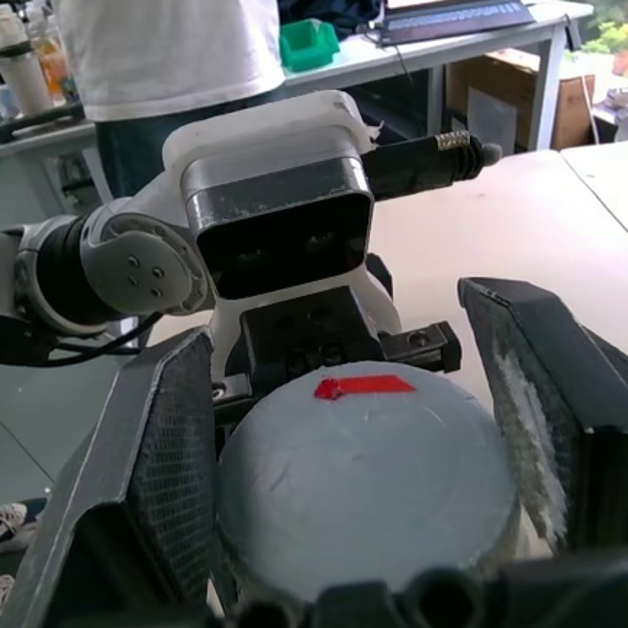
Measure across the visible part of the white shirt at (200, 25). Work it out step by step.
Physical size ≈ 36.4 cm
Opposite edges: (62, 38), (278, 18)
Size in the image = √((278 − 62)² + (38 − 18)²) = 217 px
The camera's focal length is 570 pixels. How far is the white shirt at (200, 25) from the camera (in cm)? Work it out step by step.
Depth = focal length × physical size / size in the image = 570 × 36.4 / 217 = 95.6 cm
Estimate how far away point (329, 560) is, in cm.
8.0
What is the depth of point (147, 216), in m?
0.25
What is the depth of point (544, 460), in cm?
7.0
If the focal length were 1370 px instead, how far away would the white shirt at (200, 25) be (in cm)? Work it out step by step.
Depth = focal length × physical size / size in the image = 1370 × 36.4 / 217 = 229.8 cm
